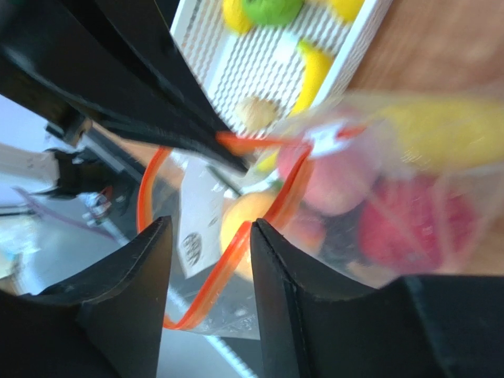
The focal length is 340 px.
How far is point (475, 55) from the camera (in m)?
0.299
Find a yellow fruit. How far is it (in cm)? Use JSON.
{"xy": [460, 134], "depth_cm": 29.6}
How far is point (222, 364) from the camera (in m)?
0.512
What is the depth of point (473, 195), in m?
0.298
